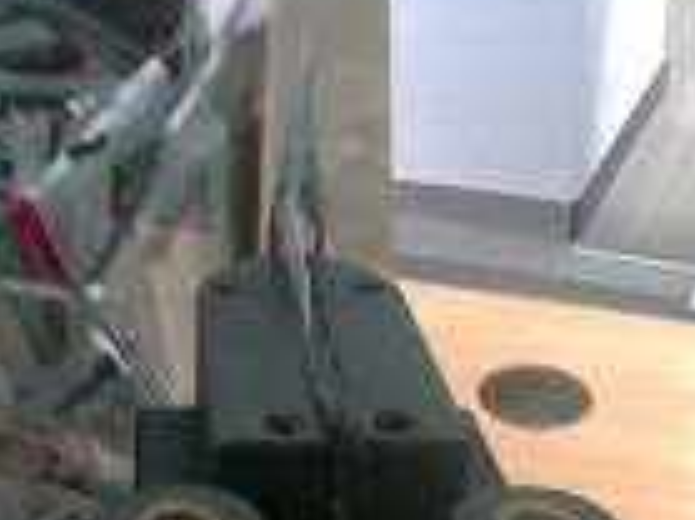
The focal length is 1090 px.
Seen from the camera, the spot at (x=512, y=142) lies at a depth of two hundred centimetres.
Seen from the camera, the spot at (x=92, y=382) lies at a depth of twenty-five centimetres.
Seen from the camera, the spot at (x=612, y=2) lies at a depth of two hundred four centimetres.
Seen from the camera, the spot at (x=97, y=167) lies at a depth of twenty-two centimetres.
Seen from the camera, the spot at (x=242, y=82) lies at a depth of twenty-three centimetres.
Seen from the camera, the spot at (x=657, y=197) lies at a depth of two hundred thirteen centimetres.
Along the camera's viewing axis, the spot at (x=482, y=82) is one hundred ninety-eight centimetres out.
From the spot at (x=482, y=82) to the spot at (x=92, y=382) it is one hundred seventy-nine centimetres.
